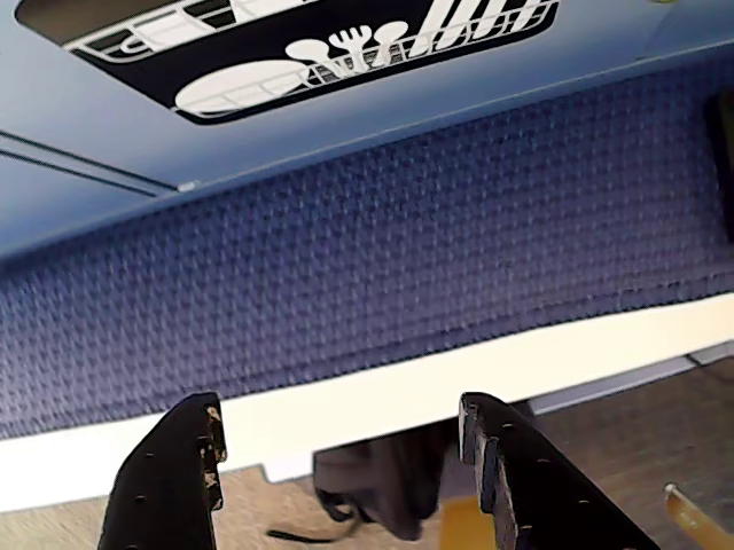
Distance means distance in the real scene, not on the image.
> Please determine how far apart point <399, 351> and point <591, 252> are. Round it. Write numbers in words.
Nine centimetres.
> Please determine how far apart point <497, 242> and point <365, 190> are. Round it. Write numbers in words.
Six centimetres.
> Please determine how far apart point <320, 359> and point <297, 353> are. Round it. Write numbers in words.
One centimetre.
> Depth estimate for point <591, 252>, please. Round it. Write numbers in words.
Thirty centimetres.
> For this image, determine the depth of point <297, 353>. Round it. Write numbers in words.
Thirty-one centimetres.
> What's the camera depth reading for point <365, 190>? Round it. Write numbers in words.
Thirty centimetres.
